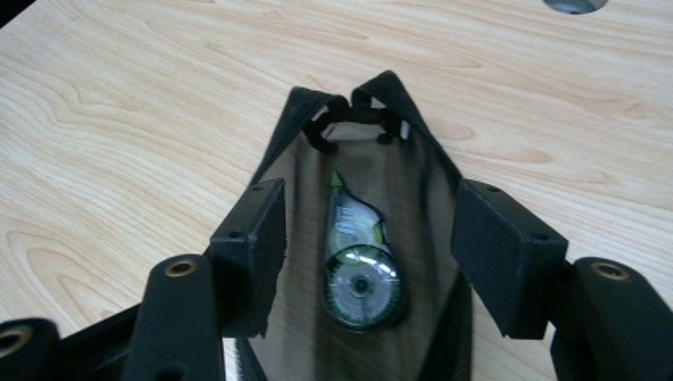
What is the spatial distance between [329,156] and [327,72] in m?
0.08

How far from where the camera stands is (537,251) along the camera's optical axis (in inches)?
2.71

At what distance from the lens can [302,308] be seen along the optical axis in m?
0.20

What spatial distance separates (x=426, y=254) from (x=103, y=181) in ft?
0.82

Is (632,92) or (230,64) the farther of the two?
(230,64)

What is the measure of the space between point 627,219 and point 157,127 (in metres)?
0.34

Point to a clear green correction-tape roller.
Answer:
(361, 264)

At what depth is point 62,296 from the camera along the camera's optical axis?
0.759ft

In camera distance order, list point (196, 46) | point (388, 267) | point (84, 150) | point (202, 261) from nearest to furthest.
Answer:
point (202, 261) → point (388, 267) → point (84, 150) → point (196, 46)

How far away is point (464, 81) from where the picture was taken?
26.1 cm

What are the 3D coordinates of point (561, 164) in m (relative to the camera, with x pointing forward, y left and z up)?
(0.219, -0.144, 0.016)

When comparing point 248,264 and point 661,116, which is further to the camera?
point 661,116

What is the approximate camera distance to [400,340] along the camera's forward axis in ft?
0.62

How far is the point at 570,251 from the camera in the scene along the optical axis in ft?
0.64

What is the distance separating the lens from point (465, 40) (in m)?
0.28

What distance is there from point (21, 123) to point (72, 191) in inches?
4.51

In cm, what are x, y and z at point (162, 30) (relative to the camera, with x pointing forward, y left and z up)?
(35.0, 17.7, 16.2)

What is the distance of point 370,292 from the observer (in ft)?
0.62
